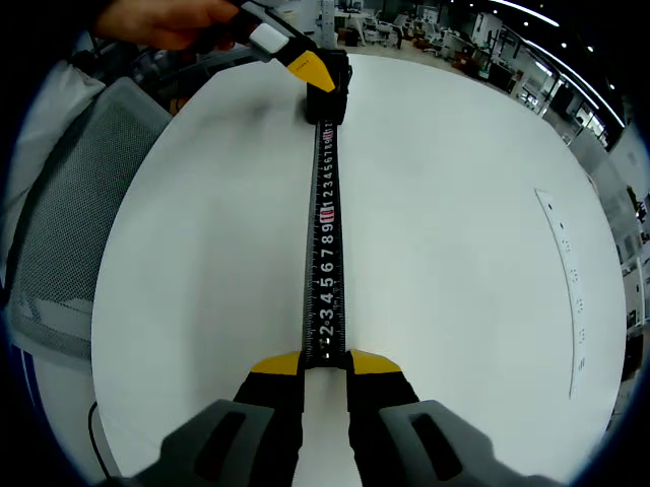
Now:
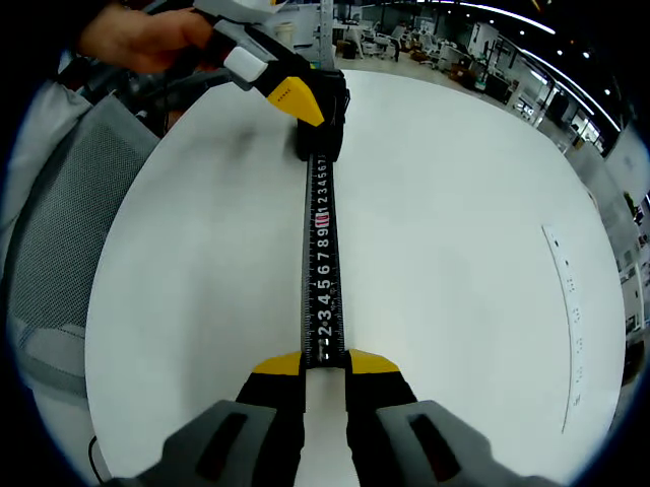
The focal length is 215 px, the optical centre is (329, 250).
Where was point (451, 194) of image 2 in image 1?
[447, 161]
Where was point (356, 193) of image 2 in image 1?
[360, 156]
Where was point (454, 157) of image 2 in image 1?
[451, 132]
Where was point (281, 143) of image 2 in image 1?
[290, 118]
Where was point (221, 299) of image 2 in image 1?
[234, 244]
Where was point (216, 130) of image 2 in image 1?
[229, 106]
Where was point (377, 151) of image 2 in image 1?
[379, 123]
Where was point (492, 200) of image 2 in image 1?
[487, 170]
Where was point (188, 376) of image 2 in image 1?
[196, 320]
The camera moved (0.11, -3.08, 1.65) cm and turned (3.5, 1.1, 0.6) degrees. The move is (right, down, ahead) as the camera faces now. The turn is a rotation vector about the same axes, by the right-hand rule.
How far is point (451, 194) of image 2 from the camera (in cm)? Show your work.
In image 1: (447, 161)
Lens distortion: too large to triangulate
Depth ≈ 19.4 cm
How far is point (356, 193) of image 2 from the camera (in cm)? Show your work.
In image 1: (360, 156)
Lens distortion: too large to triangulate
Depth ≈ 18.8 cm
